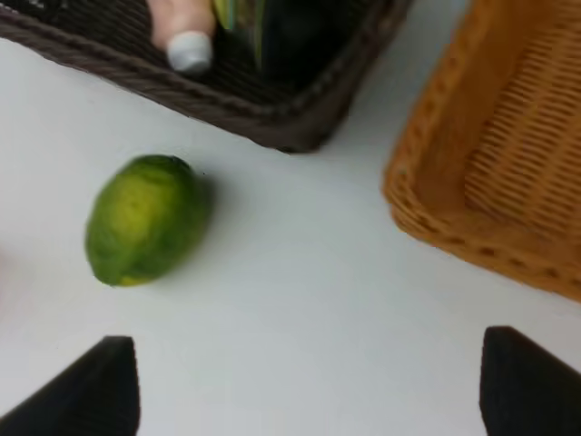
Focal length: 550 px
Input: Does the gap between the lens and the point at x=383, y=104 exceed 20 centimetres?
Output: Yep
Input: Does the gap between the lens and the point at x=128, y=255 exceed 60 centimetres?
Output: Nope
Input: Does the gap between the lens and the point at x=266, y=173 exceed 17 centimetres?
Output: Yep
Input: Does the gap between the lens and the point at x=519, y=107 exceed 20 centimetres?
Output: Yep
Input: Does the gap between the lens and the point at x=33, y=419 exceed 5.2 centimetres?
Output: Yep
Input: Does the gap between the lens and the point at x=499, y=322 exceed 20 centimetres?
Output: Yep
Input: Give me the depth of the point at x=111, y=359. [centimeters] Round it. Just the number.
Output: 10
Input: Now find how far the point at x=33, y=419 is from the point at x=128, y=255. [centimeters] Round it. Just the number.
Output: 23
